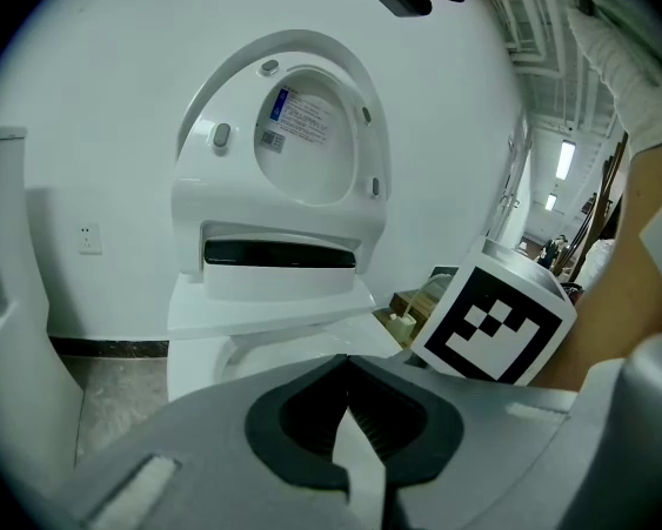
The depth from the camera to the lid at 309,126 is 33 cm.
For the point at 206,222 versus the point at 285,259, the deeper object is the point at 285,259.
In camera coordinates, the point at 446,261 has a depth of 121 cm.
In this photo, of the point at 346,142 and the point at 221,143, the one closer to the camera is the point at 221,143.
